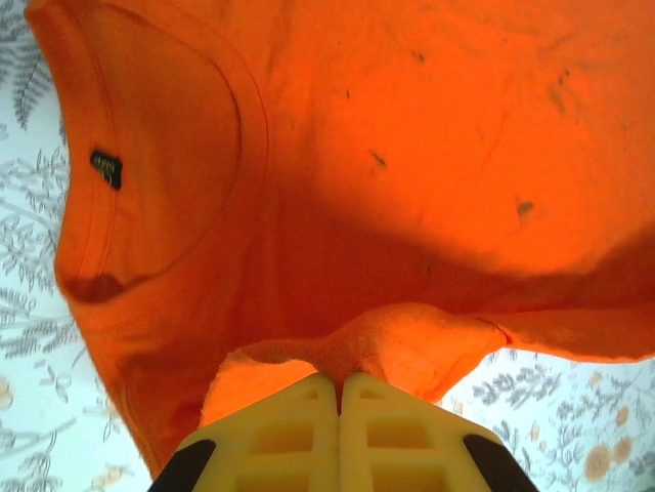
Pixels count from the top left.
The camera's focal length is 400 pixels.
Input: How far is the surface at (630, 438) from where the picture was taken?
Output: roughly 42.4 centimeters
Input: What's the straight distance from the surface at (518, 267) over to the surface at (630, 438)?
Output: roughly 26.7 centimeters
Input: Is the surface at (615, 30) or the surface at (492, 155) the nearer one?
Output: the surface at (492, 155)
